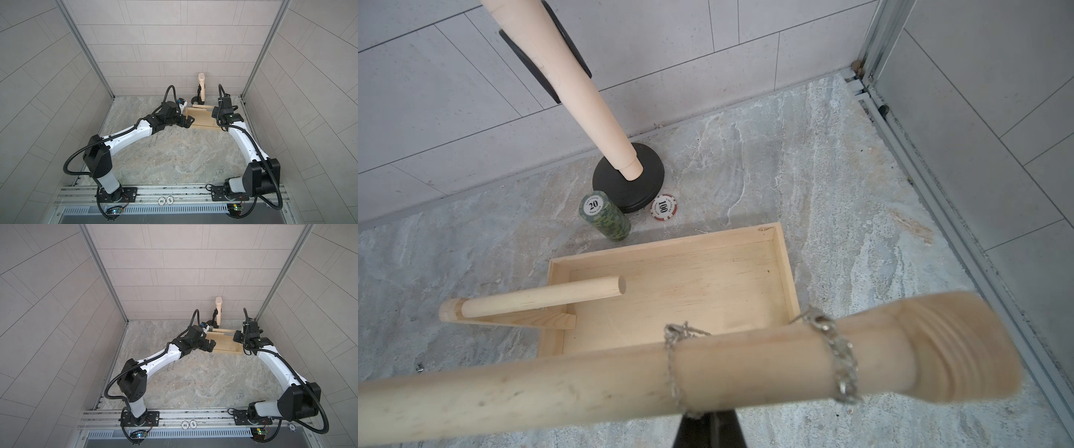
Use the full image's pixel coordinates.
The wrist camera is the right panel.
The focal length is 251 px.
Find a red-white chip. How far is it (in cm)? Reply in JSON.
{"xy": [664, 208], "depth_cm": 37.4}
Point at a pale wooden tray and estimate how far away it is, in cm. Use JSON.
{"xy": [707, 278], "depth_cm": 32.8}
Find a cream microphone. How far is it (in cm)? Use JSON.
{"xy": [575, 77], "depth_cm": 21.3}
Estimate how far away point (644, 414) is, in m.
0.073
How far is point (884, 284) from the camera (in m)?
0.292
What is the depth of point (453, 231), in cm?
43.0
